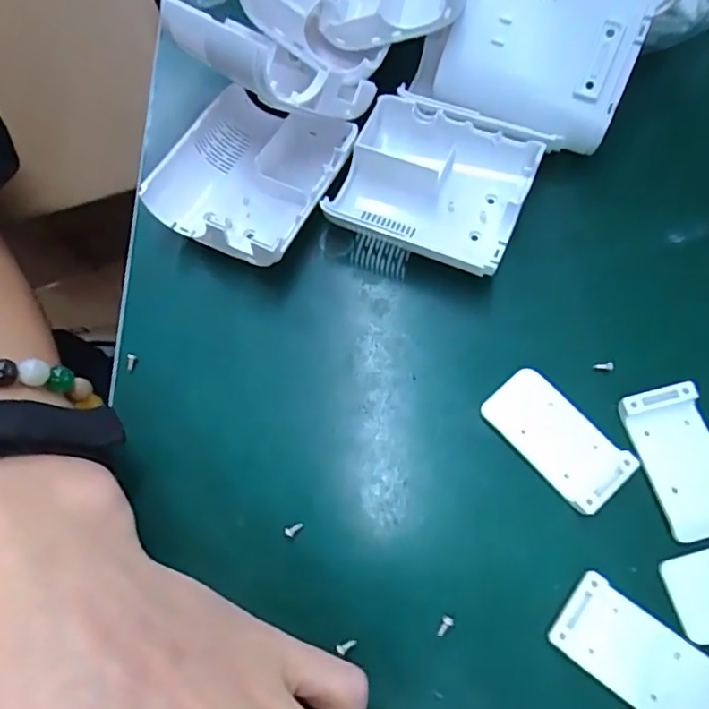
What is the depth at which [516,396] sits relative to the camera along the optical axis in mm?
231

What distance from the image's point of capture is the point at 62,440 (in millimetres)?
194

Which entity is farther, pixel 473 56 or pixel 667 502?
pixel 473 56

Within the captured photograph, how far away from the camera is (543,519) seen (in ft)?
0.71

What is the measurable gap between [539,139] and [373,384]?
128 mm

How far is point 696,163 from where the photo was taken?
268mm

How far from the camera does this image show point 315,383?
0.25 meters

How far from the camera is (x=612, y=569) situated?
20.9 cm

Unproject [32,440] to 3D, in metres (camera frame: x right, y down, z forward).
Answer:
(-0.103, 0.028, 0.188)

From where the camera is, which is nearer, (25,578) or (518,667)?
(25,578)

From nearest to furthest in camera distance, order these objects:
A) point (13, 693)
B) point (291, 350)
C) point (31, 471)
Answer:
point (13, 693)
point (31, 471)
point (291, 350)

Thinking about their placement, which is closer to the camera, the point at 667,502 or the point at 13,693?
the point at 13,693

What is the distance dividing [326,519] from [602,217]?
0.18 metres

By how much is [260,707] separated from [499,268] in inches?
7.27

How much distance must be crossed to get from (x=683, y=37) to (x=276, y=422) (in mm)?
276

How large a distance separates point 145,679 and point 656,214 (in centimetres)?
26.6

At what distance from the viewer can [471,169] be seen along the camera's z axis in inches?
10.74

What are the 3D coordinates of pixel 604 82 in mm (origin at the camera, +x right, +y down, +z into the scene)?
(107, -116, 249)

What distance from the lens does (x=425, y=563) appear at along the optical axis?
8.49 inches

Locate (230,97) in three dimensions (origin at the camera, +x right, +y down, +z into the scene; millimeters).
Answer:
(-59, -123, 280)

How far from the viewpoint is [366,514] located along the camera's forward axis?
0.22 m

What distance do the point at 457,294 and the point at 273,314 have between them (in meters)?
0.08

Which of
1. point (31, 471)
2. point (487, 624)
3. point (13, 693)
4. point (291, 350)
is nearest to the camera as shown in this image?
point (13, 693)
